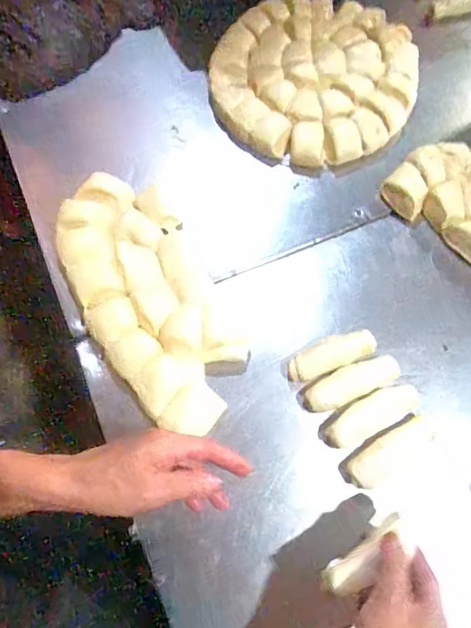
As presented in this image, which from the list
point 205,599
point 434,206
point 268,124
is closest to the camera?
point 205,599

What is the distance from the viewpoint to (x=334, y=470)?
1.565 ft

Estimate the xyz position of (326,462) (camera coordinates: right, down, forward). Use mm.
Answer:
(98, 159, 480)

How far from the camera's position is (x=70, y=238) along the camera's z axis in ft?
1.82

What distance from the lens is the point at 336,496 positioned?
465mm

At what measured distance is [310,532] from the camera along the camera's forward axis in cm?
45.1

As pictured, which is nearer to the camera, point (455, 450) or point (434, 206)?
point (455, 450)

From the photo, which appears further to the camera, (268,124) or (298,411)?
(268,124)

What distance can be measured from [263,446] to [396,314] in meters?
0.23

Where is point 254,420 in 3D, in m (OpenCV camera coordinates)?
(0.022, 0.119, 0.503)

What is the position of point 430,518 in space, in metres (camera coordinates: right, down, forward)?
(0.202, 0.212, 0.461)

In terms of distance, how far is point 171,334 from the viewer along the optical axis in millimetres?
523

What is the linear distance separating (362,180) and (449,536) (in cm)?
45.4

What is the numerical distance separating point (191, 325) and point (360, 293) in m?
0.22

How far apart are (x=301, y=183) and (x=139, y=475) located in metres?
0.46

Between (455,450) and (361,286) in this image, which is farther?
(361,286)

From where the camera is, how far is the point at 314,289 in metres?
0.57

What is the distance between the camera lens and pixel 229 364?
1.726 feet

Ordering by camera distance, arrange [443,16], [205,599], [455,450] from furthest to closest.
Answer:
1. [443,16]
2. [455,450]
3. [205,599]

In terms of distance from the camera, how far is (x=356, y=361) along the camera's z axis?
0.51 meters

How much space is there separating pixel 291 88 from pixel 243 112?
0.08 metres

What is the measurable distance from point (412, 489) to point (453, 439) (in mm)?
75

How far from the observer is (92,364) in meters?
0.54
